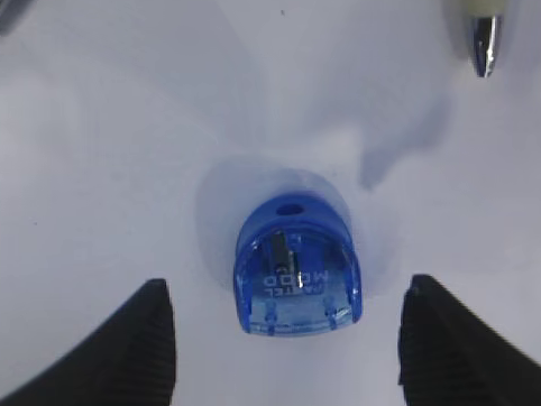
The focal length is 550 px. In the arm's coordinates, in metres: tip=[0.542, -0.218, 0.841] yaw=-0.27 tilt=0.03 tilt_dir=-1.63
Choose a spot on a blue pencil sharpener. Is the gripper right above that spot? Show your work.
Blue pencil sharpener: at (295, 265)
Going straight down, the gripper lands at: (282, 222)
Gap right in the picture ≈ 0.004 m
Gap up in the picture ≈ -0.012 m
Picture right, in the arm's axes = (cos(yaw), sin(yaw)) = (cos(-0.27), sin(-0.27)) = (0.964, -0.267)
Picture up, in the arm's axes = (-sin(yaw), cos(yaw)) = (0.267, 0.964)
Move = gap right × picture right + gap up × picture up = 0.004 × (0.964, -0.267) + (-0.012) × (0.267, 0.964) = (0.001, -0.013) m
Goal = tip + move = (0.542, -0.218) + (0.001, -0.013) = (0.543, -0.231) m
Distance to move = √(0.001² + (-0.013)²) = 0.013 m
Lined up (within 0.02 m)? 0.013 < 0.02, so yes
